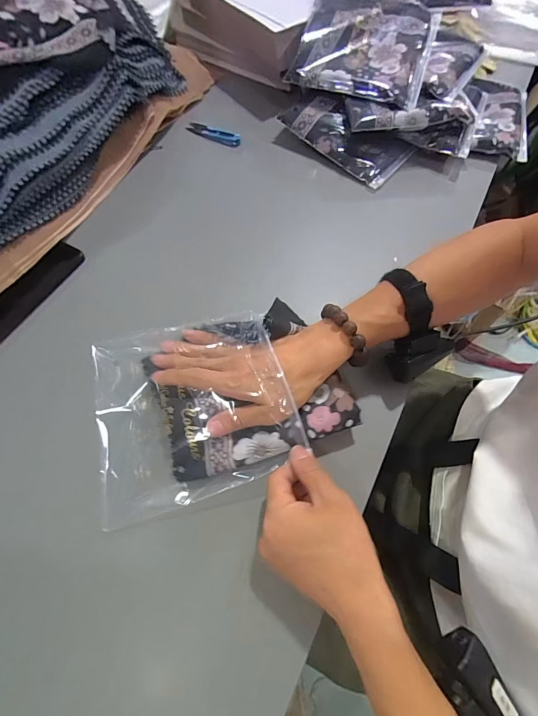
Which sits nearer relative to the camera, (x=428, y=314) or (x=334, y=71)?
(x=428, y=314)

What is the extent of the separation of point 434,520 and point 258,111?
68.7 cm

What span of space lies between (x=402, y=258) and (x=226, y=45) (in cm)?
51.4

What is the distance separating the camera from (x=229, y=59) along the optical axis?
0.64 meters

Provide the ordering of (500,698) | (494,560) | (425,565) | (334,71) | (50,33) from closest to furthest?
(500,698) → (494,560) → (425,565) → (50,33) → (334,71)

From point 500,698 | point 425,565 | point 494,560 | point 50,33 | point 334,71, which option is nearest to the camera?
point 500,698

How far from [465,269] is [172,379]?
0.30 m

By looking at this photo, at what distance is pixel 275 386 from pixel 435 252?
0.680ft

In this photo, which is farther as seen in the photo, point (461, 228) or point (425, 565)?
point (461, 228)

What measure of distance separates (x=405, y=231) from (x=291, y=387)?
361 mm

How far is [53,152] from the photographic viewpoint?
446 mm

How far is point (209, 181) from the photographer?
53.7cm

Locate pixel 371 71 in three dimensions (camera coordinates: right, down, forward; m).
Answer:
(0.154, -0.429, 0.506)

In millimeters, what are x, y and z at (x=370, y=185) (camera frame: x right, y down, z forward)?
(154, -262, 512)

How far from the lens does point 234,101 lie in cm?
60.7

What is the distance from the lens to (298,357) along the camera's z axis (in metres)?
0.33

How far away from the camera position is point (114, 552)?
0.37m

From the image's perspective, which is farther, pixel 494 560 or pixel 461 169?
pixel 461 169

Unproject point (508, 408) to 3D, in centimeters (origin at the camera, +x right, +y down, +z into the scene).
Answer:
(27.1, 5.8, 38.2)

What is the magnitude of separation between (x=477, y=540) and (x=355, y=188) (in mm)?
473

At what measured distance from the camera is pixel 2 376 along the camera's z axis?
1.389 ft

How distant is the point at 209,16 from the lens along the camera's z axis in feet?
1.99

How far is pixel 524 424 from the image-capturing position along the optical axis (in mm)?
356
